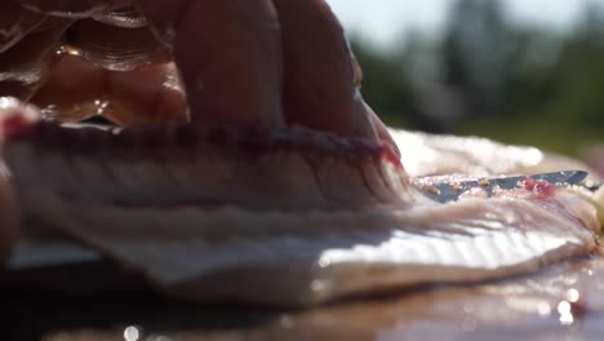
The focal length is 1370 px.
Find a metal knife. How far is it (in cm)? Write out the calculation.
Location: (492, 184)
Opposite edges: (416, 186), (587, 175)
Size in pixels = sqrt((587 - 416)**2 + (186 - 175)**2) = 171 px
True size ~ 4.5 cm
Depth = focal length * true size / size in pixels = 1370 * 4.5 / 171 = 36.1 cm
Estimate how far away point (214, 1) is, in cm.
31.1
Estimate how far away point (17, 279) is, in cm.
26.2
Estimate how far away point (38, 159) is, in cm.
27.1
